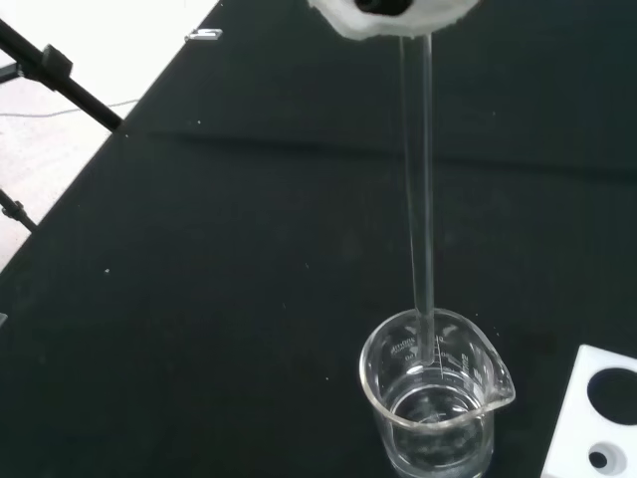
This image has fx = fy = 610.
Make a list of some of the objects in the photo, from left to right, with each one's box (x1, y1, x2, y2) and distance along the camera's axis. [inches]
- black tripod: [0, 20, 121, 232], 25.3 in
- clear glass beaker: [359, 309, 516, 478], 14.8 in

